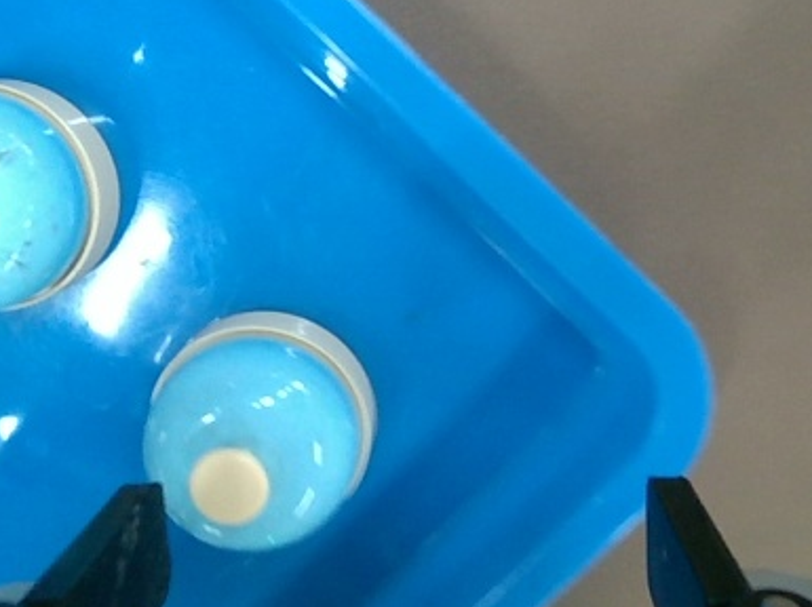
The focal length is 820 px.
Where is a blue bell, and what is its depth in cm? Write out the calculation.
Position in the image: (256, 439)
Endpoints: (179, 351), (337, 509)
Size in the image = sqrt((337 - 179)^2 + (509 - 351)^2) = 223 px
Actual size ≈ 6.0 cm
Distance from the camera = focal length * actual size / size in the image = 820 * 6.0 / 223 = 22.1 cm
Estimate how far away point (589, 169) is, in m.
0.234
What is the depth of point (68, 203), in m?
0.207
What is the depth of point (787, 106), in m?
0.231
